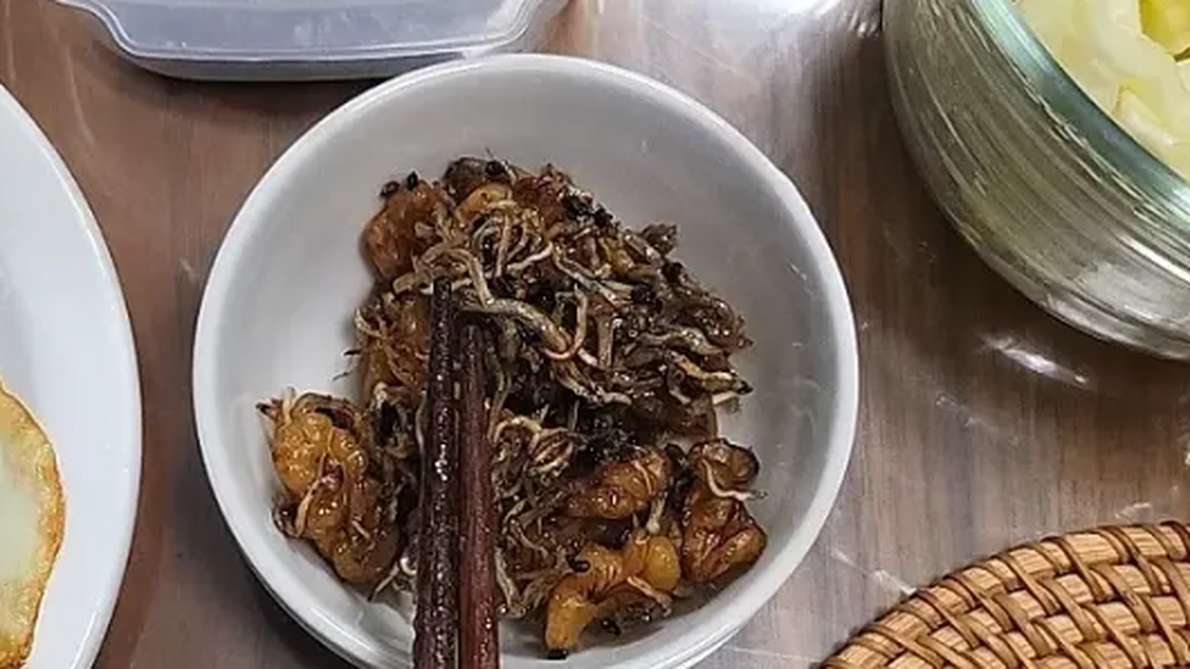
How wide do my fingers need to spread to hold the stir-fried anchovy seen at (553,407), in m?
Something like 0.066 m.
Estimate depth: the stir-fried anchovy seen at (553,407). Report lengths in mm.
Around 354 mm.
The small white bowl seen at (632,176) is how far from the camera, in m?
It's about 0.367 m away.
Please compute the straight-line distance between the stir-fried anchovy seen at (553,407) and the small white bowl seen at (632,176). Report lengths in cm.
roughly 3.7 cm
